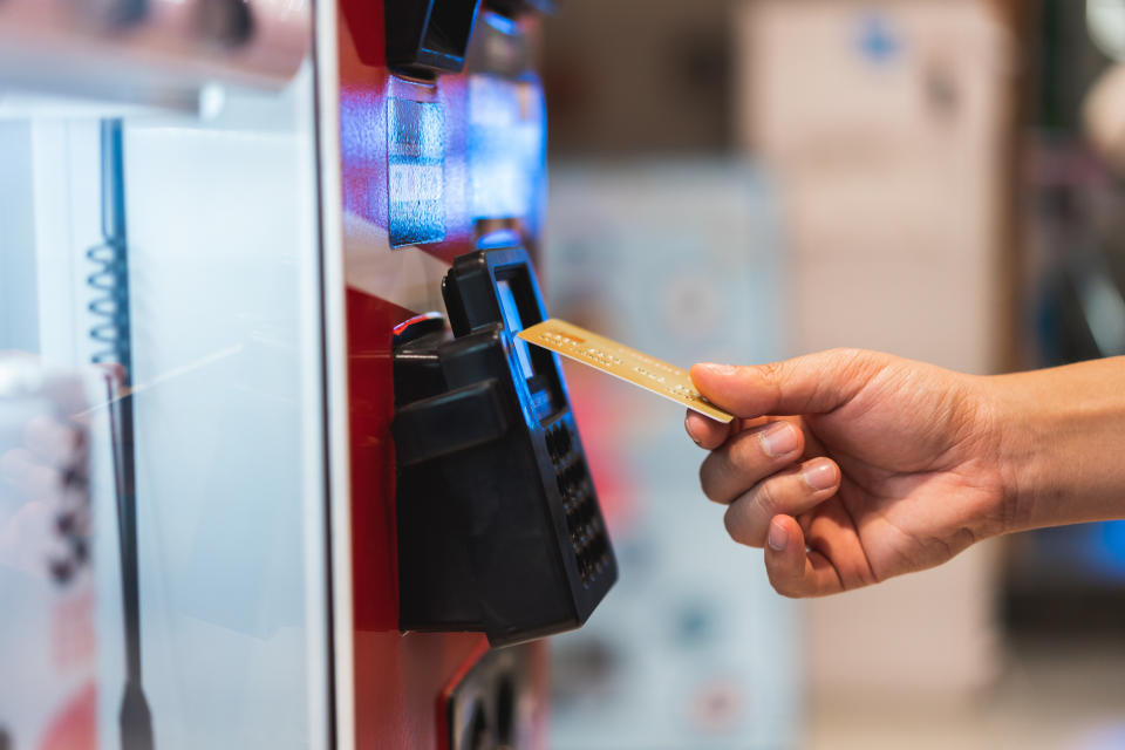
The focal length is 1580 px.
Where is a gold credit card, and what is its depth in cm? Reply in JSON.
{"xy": [622, 365], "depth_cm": 59.3}
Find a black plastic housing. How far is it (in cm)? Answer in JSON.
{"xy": [490, 470], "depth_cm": 55.7}
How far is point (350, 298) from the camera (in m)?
0.527
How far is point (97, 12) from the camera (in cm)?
48.1
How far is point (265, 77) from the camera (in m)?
0.515
